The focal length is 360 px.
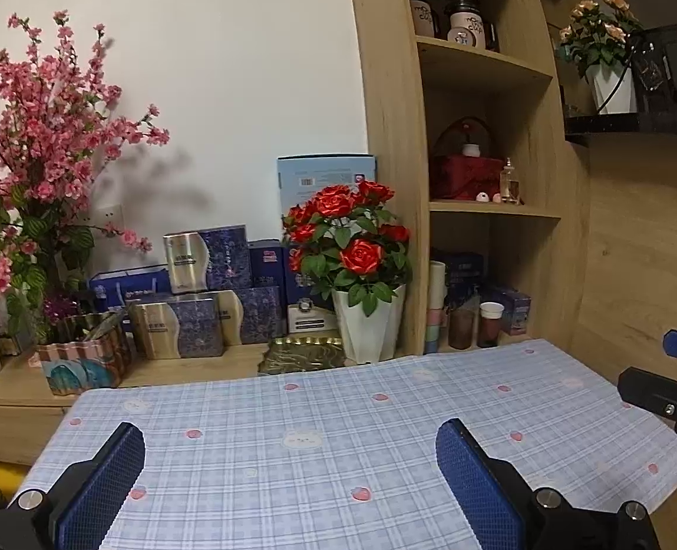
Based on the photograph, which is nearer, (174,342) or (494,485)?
(494,485)

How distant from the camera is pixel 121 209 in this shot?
95.4cm

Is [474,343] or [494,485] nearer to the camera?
[494,485]

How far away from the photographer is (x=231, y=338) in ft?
3.122

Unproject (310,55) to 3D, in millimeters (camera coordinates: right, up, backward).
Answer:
(-61, 676, -961)

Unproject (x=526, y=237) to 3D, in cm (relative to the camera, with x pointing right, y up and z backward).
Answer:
(55.8, 12.3, -97.1)

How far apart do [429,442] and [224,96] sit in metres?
1.019

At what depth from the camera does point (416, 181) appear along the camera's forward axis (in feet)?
2.449

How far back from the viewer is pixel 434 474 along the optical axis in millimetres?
457

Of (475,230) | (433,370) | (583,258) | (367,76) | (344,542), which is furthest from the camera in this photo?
(475,230)

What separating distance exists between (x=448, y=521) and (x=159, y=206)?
1.053m

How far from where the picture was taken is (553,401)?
2.011 ft

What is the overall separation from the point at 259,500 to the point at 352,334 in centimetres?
46.8

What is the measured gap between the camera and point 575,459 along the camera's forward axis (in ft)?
1.465

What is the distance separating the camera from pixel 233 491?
421mm

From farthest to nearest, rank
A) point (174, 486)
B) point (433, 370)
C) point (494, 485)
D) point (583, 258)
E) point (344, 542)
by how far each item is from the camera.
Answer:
1. point (583, 258)
2. point (433, 370)
3. point (174, 486)
4. point (344, 542)
5. point (494, 485)

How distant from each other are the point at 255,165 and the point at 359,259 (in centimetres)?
51.2

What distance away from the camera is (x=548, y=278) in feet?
2.934

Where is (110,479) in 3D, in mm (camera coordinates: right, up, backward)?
(-59, -53, -70)

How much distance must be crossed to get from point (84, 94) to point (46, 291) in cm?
61.9

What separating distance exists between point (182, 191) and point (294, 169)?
1.120 ft

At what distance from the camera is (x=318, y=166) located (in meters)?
0.961
